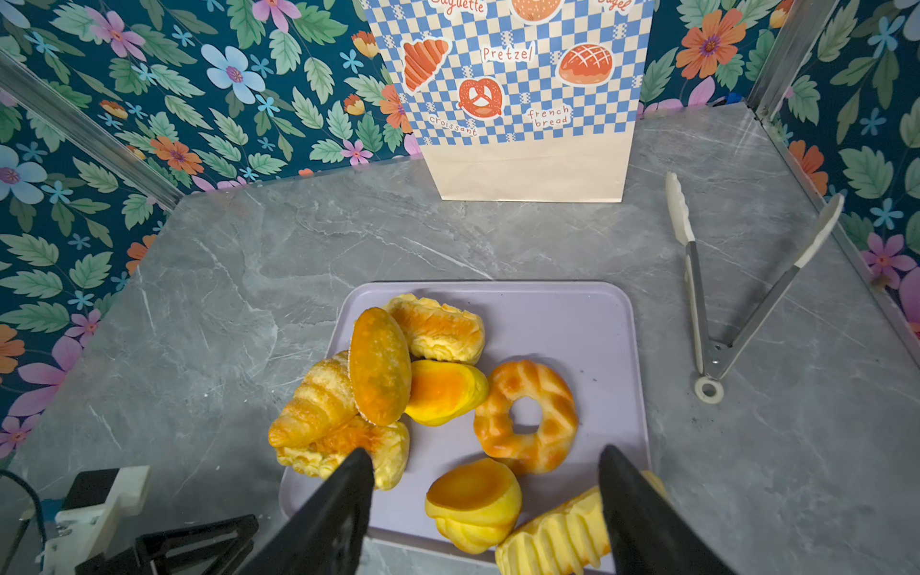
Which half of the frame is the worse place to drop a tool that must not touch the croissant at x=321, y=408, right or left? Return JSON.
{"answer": "left"}
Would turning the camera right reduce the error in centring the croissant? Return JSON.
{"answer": "no"}
